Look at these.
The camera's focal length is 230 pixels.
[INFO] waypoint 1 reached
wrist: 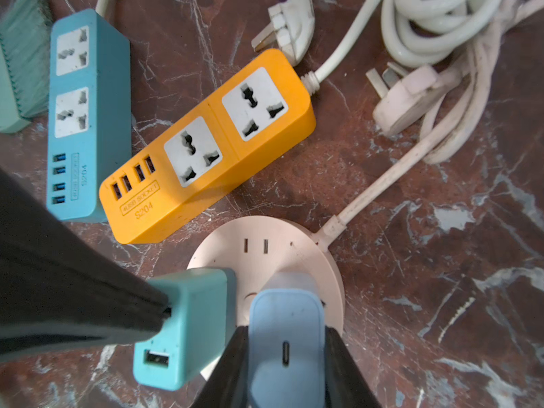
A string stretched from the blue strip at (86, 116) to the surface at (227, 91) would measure 12.0 centimetres.
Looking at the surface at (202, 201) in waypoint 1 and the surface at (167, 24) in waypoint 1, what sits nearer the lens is the surface at (202, 201) in waypoint 1.
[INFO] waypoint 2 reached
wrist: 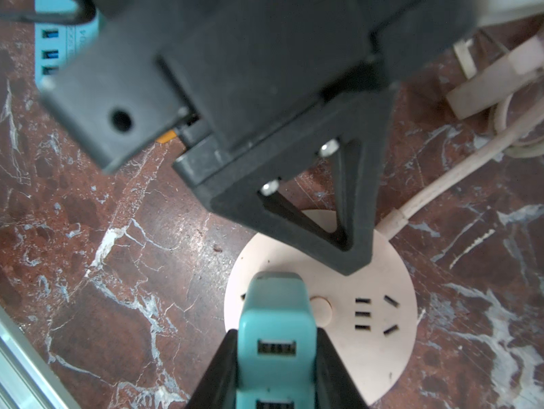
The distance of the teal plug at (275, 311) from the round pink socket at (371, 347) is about 7.4 centimetres.
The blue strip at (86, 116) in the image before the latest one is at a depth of 18.6 centimetres.
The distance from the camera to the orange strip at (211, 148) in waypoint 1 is 15.1 centimetres.
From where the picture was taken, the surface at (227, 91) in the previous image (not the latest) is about 15.2 centimetres away.
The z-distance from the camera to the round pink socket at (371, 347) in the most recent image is 11.6 centimetres.
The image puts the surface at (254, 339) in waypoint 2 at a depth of 7.2 centimetres.
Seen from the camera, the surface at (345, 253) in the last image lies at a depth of 10.1 centimetres.
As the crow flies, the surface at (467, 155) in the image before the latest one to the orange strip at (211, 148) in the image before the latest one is 16.0 centimetres.
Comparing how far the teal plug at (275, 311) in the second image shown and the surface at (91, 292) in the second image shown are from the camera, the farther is the surface at (91, 292) in the second image shown.
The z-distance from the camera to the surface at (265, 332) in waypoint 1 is 8.3 centimetres.
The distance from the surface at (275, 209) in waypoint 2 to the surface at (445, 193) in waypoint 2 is 11.8 centimetres.
